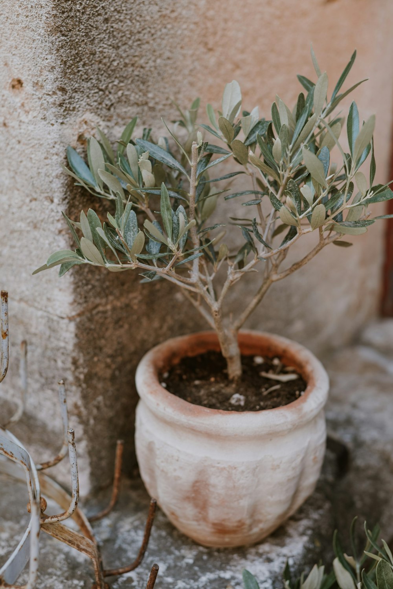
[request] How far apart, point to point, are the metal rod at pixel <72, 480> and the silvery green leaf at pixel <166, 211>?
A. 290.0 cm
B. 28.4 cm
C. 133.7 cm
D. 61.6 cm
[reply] B. 28.4 cm
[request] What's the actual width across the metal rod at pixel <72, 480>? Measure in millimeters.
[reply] 7 mm.
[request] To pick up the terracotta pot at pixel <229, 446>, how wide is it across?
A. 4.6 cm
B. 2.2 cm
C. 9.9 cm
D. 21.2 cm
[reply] D. 21.2 cm
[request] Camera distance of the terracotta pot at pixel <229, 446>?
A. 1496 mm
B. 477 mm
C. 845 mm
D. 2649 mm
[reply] C. 845 mm
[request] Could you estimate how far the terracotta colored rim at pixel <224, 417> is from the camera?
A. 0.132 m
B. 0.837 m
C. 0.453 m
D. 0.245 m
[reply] B. 0.837 m
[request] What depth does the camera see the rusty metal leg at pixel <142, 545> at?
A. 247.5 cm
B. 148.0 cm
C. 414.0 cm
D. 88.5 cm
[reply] D. 88.5 cm
